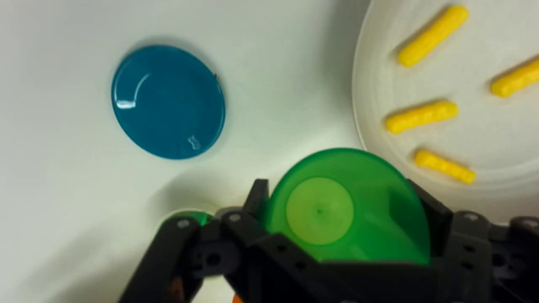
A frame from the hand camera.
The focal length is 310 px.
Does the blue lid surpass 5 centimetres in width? Yes.
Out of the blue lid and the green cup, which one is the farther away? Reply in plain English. The blue lid sits farther back.
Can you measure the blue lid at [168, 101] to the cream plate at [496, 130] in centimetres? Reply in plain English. I'd say 27.4 centimetres.
